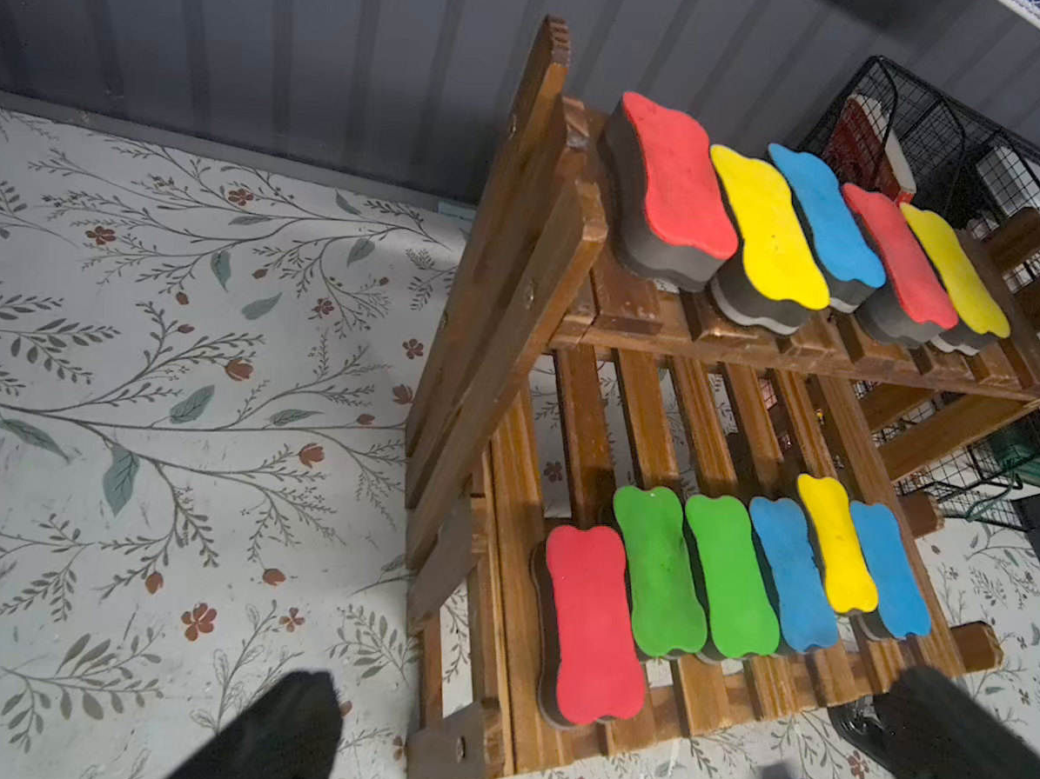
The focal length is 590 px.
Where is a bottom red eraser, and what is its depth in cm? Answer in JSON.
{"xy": [600, 676], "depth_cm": 22.2}
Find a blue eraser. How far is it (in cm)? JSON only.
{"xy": [781, 521], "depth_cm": 30.1}
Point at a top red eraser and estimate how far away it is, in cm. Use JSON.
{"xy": [687, 216], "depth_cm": 18.7}
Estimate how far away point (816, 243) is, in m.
0.216
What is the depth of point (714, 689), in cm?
26.2
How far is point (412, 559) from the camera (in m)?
0.358
